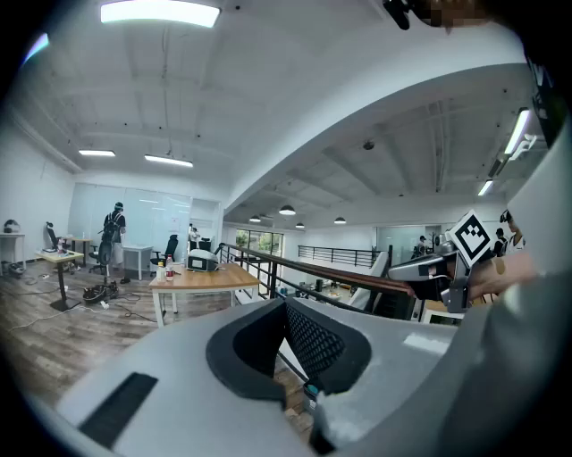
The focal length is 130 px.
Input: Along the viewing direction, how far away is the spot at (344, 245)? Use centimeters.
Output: about 676.4 centimeters
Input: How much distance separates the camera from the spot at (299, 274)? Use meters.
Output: about 7.913 meters
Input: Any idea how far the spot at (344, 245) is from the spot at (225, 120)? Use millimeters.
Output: about 7060 millimeters
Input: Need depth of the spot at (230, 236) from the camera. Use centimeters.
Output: about 712.8 centimeters
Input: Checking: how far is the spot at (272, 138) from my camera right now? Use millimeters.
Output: about 1923 millimeters
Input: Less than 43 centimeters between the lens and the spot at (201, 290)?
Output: no
